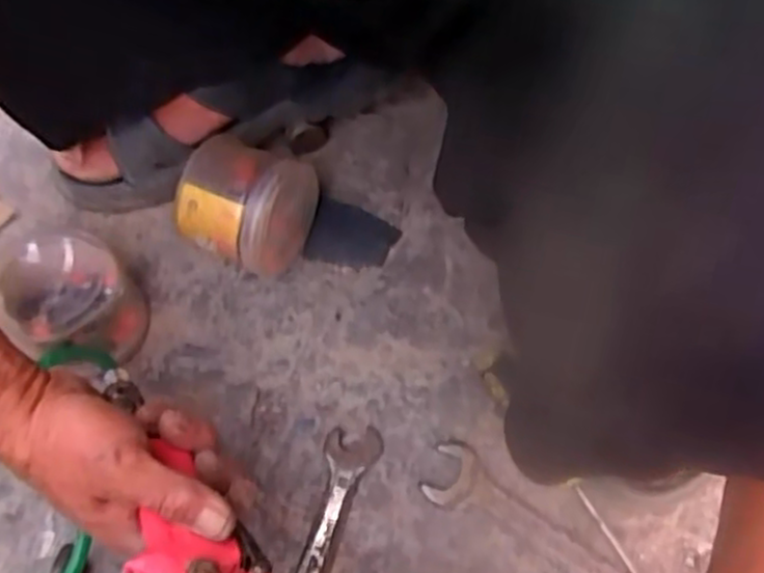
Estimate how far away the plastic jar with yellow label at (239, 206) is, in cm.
55.8
